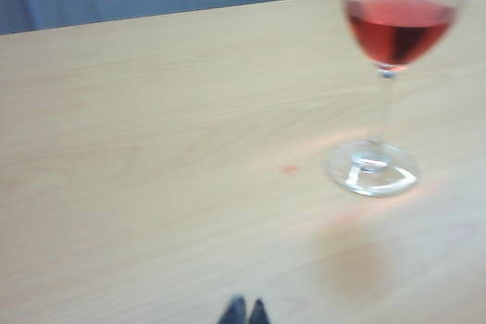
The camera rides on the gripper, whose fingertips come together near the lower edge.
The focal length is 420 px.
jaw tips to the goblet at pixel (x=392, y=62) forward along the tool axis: 203 mm.
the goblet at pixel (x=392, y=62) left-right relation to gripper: Right.
